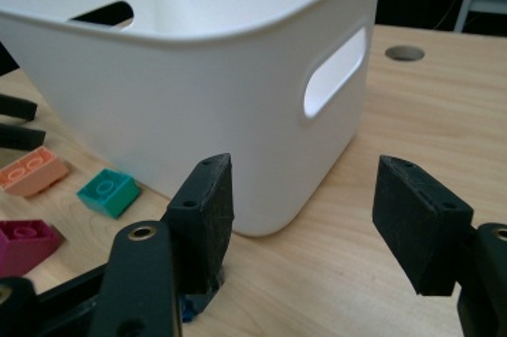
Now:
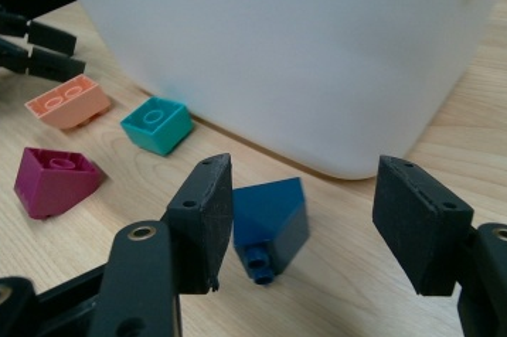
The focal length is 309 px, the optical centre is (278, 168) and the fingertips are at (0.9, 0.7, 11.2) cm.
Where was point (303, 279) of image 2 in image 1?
[217, 316]
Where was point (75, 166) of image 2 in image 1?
[36, 233]
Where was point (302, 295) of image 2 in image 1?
[215, 328]
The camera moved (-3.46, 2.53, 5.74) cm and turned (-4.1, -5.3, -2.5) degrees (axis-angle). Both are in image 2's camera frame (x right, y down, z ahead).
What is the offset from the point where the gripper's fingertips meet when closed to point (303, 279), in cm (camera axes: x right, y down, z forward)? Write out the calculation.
Same point in image 1: (217, 316)
Lens distortion: small
Without the rotation = (217, 316) rotated by (4.1, 5.3, 2.5) degrees = (242, 286)
Disparity in x = 242 - 303 = -61 px
Pixels from centre = 242 - 278 = -36 px
Depth = (focal length · move right - pixels from centre · move ahead) / disparity = (309 · (-3.46) - (-36) · 5.74) / (-61) = (-1069.14 - (-206.64)) / (-61) = -862.5 / (-61) = 14.1 cm
Right of the camera = (x - centre x) · depth / focal length = (303 - 278) · 14.1 / 309 = 1.1 cm
Down from the camera = (y - centre y) · depth / focal length = (279 - 168) · 14.1 / 309 = 5.1 cm
Offset = (right, down, depth) - fingertips = (1.1, 5.1, 14.1) - (0.9, 0.7, 11.2) = (0.2, 4.4, 2.9) cm
Between the fingers? no
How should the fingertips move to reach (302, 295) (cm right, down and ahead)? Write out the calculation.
Same point in image 1: (215, 328)
Lens distortion: small
Without the rotation = (215, 328) rotated by (4.1, 5.3, 2.5) degrees = (240, 297)
Disparity in x = 240 - 302 = -62 px
Pixels from centre = 240 - 278 = -38 px
Depth = (focal length · move right - pixels from centre · move ahead) / disparity = (309 · (-3.46) - (-38) · 5.74) / (-62) = (-1069.14 - (-218.12)) / (-62) = -851.02 / (-62) = 13.7 cm
Right of the camera = (x - centre x) · depth / focal length = (302 - 278) · 13.7 / 309 = 1.1 cm
Down from the camera = (y - centre y) · depth / focal length = (295 - 168) · 13.7 / 309 = 5.6 cm
Offset = (right, down, depth) - fingertips = (1.1, 5.6, 13.7) - (0.9, 0.7, 11.2) = (0.2, 4.9, 2.5) cm
Between the fingers? no
